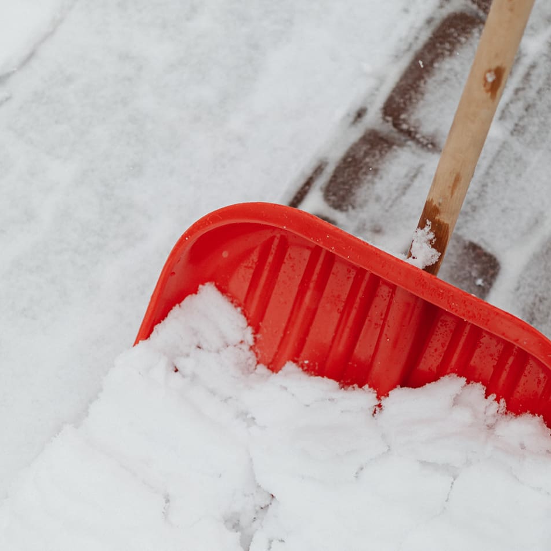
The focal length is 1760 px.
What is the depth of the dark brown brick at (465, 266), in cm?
206.5
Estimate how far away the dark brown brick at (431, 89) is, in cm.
210.7
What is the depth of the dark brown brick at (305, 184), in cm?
207.7
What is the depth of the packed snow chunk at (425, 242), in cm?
192.8
